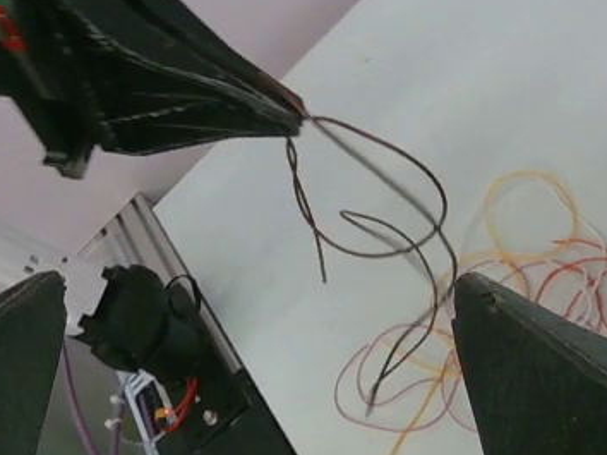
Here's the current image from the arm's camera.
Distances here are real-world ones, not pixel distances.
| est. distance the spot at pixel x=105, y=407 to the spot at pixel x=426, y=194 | 41.9 centimeters. |
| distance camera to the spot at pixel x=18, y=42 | 21.7 centimeters. |
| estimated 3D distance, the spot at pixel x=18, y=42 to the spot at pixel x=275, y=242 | 52.0 centimeters. |
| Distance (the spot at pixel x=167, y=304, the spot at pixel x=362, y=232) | 20.1 centimeters. |
